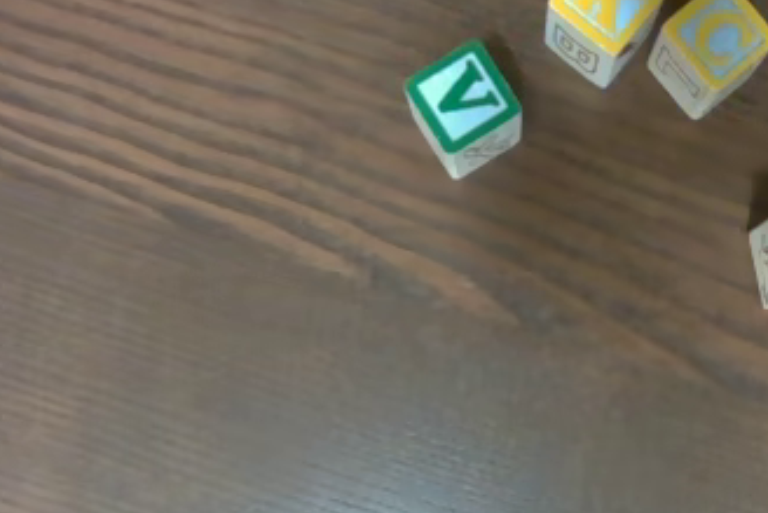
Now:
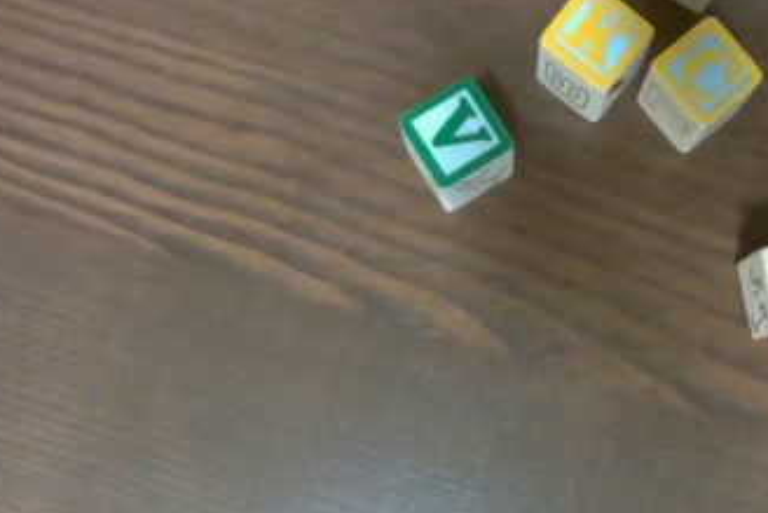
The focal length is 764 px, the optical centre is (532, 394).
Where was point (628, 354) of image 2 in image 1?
[637, 325]
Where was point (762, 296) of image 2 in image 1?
out of view
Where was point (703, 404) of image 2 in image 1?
[713, 375]
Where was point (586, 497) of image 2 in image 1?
[594, 470]
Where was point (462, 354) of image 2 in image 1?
[469, 325]
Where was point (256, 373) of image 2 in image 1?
[261, 344]
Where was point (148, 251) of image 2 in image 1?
[151, 220]
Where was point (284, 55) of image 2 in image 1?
[287, 18]
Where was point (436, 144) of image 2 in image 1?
[443, 109]
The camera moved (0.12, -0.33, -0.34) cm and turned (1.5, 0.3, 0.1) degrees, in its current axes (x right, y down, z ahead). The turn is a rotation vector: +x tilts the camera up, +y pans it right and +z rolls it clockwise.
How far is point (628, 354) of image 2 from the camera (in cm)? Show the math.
Same point in image 1: (637, 325)
Lens distortion: small
Without the rotation = (637, 325) rotated by (-1.5, -0.3, -0.1) degrees = (633, 345)
Shift in y = 345 − 354 = -9 px, too small to triangulate
Depth by eye ≈ 29.3 cm
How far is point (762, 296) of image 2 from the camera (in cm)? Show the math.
Same point in image 1: out of view, so can't triangulate
Depth by eye ≈ 27.3 cm
